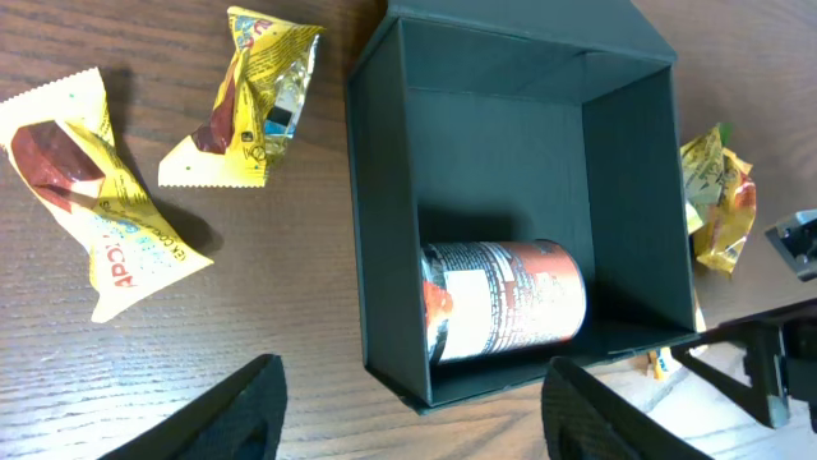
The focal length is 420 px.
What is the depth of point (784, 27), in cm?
49.2
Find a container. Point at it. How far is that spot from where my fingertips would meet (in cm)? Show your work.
Where the fingertips would meet: pixel (407, 377), depth ≈ 9.5 cm
Container: pixel (383, 256), depth ≈ 22.1 cm
Ahead = object depth − fingertip depth = 22.1 − 9.5 = 12.6 cm
Right of the fingertips ≈ -1.4 cm
Down from the fingertips ≈ -2.0 cm
Distance = √(ahead² + right² + down²) = √(12.6² + (-1.4)² + (-2.0)²) = 12.8 cm
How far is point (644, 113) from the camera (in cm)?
28.5
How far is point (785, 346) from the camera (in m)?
0.246
